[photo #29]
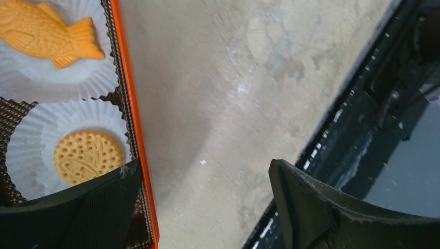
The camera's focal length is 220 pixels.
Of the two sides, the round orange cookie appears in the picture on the left.
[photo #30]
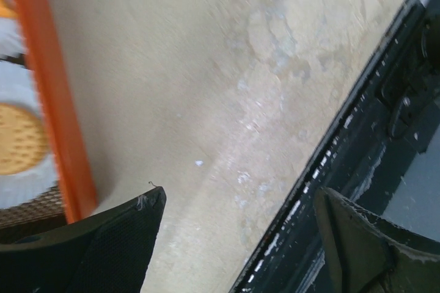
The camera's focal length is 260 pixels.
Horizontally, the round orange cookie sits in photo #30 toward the left.
